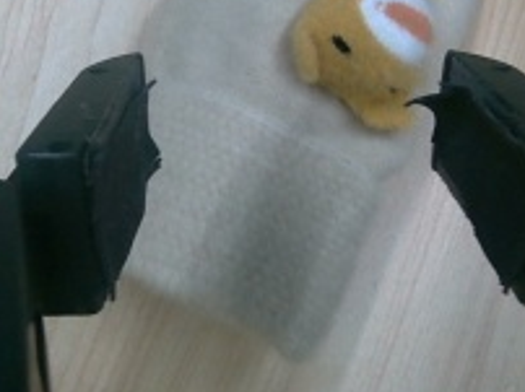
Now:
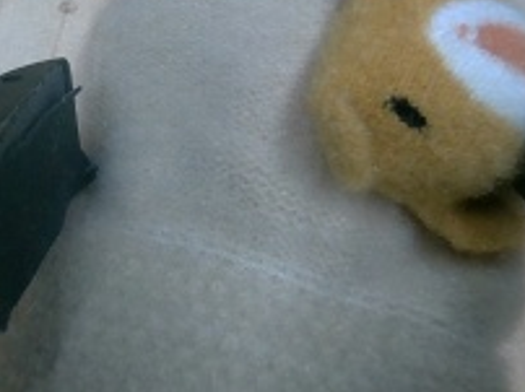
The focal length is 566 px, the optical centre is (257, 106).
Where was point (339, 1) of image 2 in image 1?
out of view
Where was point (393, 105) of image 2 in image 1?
[333, 39]
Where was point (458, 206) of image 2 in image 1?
[369, 101]
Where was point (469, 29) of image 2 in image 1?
[382, 4]
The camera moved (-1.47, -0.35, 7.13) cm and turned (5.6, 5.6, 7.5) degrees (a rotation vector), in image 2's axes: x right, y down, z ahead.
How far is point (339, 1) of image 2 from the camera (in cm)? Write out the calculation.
Same point in image 1: out of view, so can't triangulate
Depth by eye ~ 8.5 cm
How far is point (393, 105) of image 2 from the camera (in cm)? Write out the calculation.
Same point in image 1: (333, 39)
Lens distortion: small
With the camera's turn undone = (333, 39) rotated by (-5.6, -5.6, -7.5) degrees = (271, 89)
Parallax in x = 271 - 393 = -122 px
Pixels from centre = 271 - 257 = 14 px
Depth = (focal length * move right - pixels from centre * move ahead) / parallax = (566 * (-1.47) - 14 * 7.13) / (-122) = (-832.02 - 99.82) / (-122) = -931.84 / (-122) = 7.6 cm
